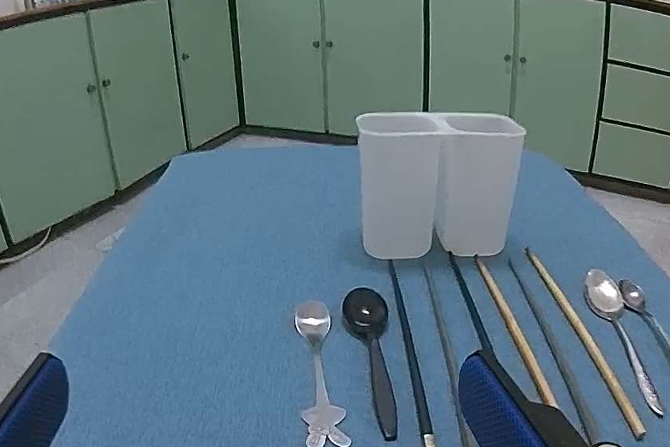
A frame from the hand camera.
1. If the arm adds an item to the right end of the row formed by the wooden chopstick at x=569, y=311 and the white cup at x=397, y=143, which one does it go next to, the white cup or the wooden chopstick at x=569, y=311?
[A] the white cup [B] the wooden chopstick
[B] the wooden chopstick
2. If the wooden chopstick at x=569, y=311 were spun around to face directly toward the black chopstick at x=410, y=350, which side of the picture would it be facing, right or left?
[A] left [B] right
[A] left
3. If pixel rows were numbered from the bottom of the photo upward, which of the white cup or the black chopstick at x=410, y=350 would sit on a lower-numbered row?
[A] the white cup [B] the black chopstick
[B] the black chopstick
